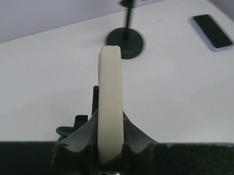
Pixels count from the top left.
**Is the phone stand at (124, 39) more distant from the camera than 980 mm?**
Nope.

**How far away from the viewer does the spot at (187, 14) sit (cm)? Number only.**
52.7

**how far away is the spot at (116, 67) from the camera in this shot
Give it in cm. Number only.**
10.0

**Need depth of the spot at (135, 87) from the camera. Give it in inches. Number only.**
15.6

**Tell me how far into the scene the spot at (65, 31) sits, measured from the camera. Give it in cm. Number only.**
46.5

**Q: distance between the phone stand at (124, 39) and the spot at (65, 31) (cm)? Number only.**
16.8

